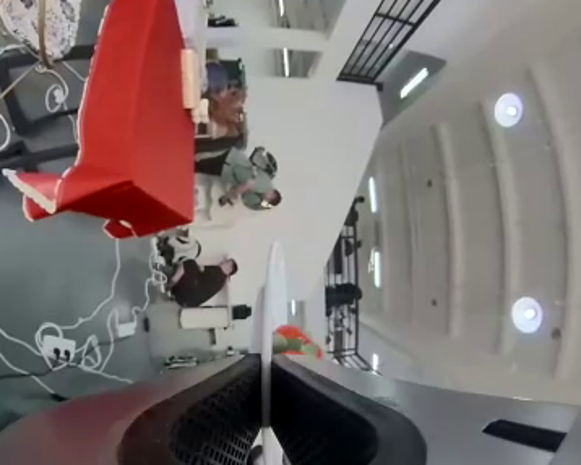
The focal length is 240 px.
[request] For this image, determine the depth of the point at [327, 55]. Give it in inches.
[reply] Around 138.3 inches.
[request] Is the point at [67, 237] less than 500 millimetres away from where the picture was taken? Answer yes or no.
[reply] No.
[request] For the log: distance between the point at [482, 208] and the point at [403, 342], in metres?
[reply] I get 4.392 metres.
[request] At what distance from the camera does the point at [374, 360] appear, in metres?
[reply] Roughly 7.755 metres from the viewpoint.
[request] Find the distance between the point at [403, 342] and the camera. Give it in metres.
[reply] Estimated at 6.793 metres.
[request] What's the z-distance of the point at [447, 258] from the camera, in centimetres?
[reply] Its depth is about 569.6 centimetres.
